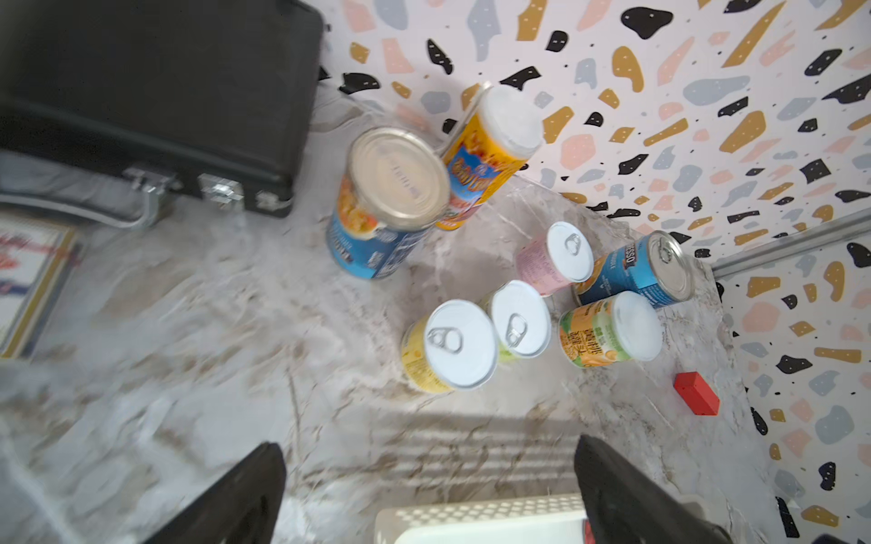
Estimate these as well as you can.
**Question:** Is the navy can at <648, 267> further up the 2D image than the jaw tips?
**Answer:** Yes.

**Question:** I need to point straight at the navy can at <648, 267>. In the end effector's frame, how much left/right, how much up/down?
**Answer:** 25.2 centimetres to the right; 5.6 centimetres down.

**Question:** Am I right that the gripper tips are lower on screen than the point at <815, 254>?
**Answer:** Yes.

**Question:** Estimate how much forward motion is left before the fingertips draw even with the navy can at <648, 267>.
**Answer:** 25.8 centimetres.

